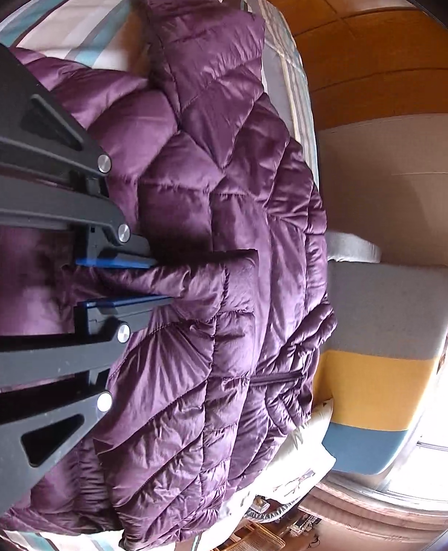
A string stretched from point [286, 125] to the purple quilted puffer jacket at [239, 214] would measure one hundred seventy-nine millimetres.
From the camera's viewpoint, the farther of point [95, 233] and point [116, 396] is point [116, 396].
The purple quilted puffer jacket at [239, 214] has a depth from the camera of one hundred sixty-two millimetres.
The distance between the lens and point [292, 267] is two hundred four millimetres.
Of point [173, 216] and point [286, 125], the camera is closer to point [173, 216].
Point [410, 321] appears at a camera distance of six hundred twenty-six millimetres.
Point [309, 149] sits two hundred sixty-six millimetres from the camera.
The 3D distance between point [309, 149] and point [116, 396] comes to three hundred fifty millimetres.
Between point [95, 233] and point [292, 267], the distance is one hundred seventy-five millimetres.
